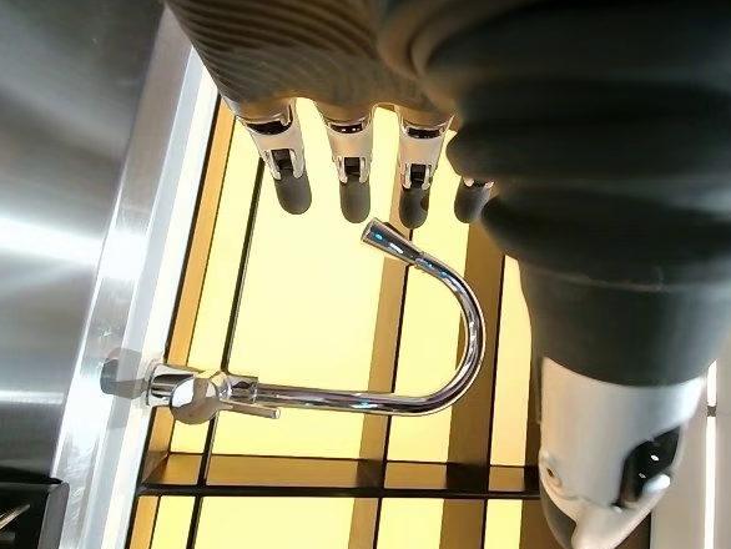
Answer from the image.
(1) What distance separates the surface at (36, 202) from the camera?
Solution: 233 mm, roughly.
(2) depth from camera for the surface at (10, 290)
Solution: It's 224 mm away.
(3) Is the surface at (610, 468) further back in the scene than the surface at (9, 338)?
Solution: no
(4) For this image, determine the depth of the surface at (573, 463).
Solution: Its depth is about 79 mm.
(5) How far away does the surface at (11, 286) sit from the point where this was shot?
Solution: The depth is 225 mm.
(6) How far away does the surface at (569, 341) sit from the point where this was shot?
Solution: 64 mm or so.
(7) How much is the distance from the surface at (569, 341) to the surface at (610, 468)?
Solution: Approximately 33 mm.
